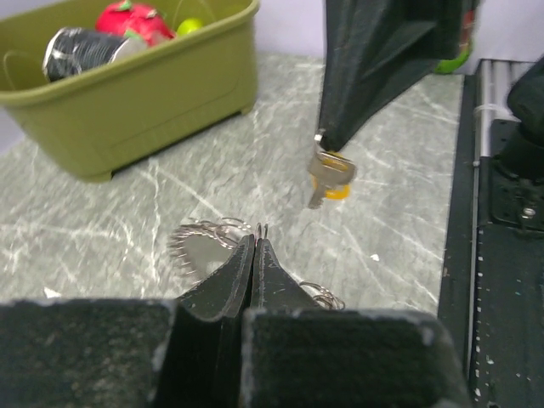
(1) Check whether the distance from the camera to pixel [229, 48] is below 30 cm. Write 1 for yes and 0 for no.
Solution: 0
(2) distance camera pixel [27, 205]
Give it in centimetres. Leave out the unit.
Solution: 48.6
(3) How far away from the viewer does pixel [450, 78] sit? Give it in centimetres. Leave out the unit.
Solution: 59.4
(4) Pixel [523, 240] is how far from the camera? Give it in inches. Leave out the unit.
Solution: 14.9
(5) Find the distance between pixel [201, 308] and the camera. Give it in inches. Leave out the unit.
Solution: 2.9
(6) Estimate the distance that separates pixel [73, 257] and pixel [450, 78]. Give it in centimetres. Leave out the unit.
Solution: 67.1
